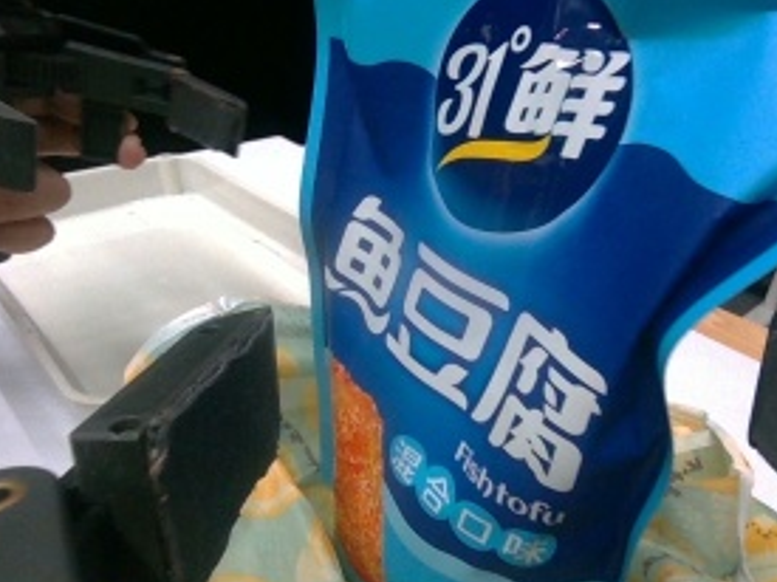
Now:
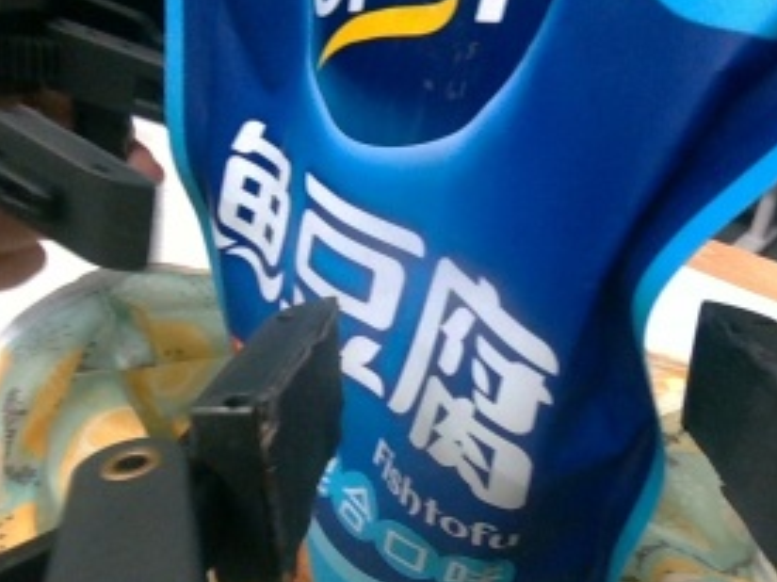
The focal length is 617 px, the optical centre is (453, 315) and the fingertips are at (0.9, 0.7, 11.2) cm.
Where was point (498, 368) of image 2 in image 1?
[563, 389]
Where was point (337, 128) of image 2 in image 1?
[450, 214]
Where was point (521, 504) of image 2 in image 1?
[570, 488]
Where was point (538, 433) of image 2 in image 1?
[588, 435]
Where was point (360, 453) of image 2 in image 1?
[444, 452]
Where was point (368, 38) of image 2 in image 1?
[481, 157]
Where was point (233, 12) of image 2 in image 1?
[365, 119]
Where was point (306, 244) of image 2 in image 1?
[415, 293]
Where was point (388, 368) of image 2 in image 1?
[473, 388]
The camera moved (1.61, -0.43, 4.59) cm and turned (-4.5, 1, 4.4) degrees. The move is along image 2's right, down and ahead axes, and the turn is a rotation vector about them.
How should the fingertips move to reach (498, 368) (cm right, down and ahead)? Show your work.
Same point in image 1: (563, 389)
Lens distortion: small
With the camera's turn undone = (563, 389) rotated by (4.5, -1, -4.4) degrees = (555, 332)
Shift in x = 555 - 498 = 57 px
Pixels from centre = 555 - 453 = 102 px
Depth = (focal length * move right - pixels from centre * move ahead) / shift = (617 * 1.61 - 102 * 4.59) / 57 = (993.37 - 468.18) / 57 = 525.19 / 57 = 9.2 cm
Right of the camera = (x - centre x) * depth / focal length = (498 - 453) * 9.2 / 617 = 0.7 cm
Down from the camera = (y - centre y) * depth / focal length = (368 - 315) * 9.2 / 617 = 0.8 cm
From the fingertips = (right, down, depth) - fingertips = (0.7, 0.8, 9.2) - (0.9, 0.7, 11.2) = (-0.2, 0.1, -2.0) cm
Between the fingers? yes
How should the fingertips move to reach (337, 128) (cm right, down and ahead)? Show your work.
Same point in image 1: (450, 214)
Lens distortion: small
With the camera's turn undone = (450, 214) rotated by (4.5, -1, -4.4) degrees = (429, 164)
Shift in x = 429 - 337 = 92 px
Pixels from centre = 429 - 453 = -24 px
Depth = (focal length * move right - pixels from centre * move ahead) / shift = (617 * 1.61 - (-24) * 4.59) / 92 = (993.37 - (-110.16)) / 92 = 1103.53 / 92 = 12.0 cm
Right of the camera = (x - centre x) * depth / focal length = (337 - 453) * 12.0 / 617 = -2.3 cm
Down from the camera = (y - centre y) * depth / focal length = (128 - 315) * 12.0 / 617 = -3.6 cm
From the fingertips = (right, down, depth) - fingertips = (-2.3, -3.6, 12.0) - (0.9, 0.7, 11.2) = (-3.2, -4.3, 0.8) cm
Between the fingers? no
